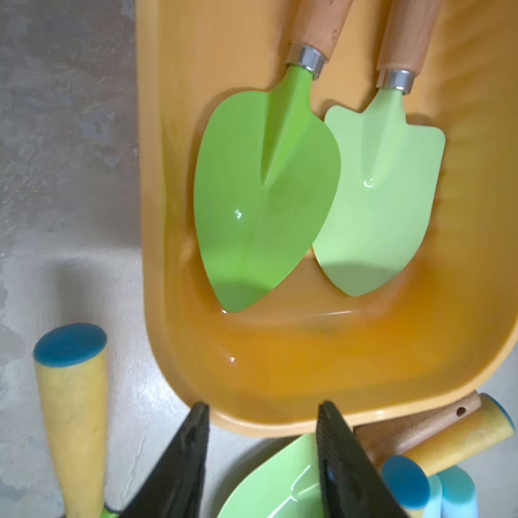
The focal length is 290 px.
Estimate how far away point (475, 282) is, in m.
0.141
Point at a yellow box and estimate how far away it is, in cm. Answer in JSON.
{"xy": [394, 351], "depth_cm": 15.1}
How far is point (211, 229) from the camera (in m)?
0.133
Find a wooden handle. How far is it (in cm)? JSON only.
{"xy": [411, 18], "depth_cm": 13.6}
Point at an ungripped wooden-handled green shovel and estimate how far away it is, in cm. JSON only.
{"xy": [267, 157], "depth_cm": 13.5}
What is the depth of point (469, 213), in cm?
14.4
